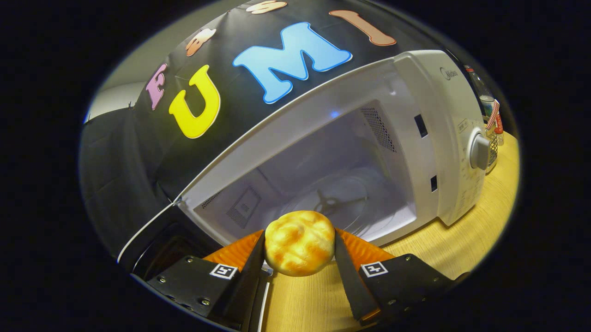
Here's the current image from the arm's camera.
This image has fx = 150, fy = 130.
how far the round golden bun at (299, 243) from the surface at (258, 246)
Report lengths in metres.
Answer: 0.03 m
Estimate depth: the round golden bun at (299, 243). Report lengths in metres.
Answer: 0.11 m
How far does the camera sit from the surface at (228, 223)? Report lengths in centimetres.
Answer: 21 cm
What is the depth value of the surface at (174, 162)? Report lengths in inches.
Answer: 22 in
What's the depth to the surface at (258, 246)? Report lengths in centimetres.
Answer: 10 cm
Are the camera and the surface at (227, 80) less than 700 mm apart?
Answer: yes
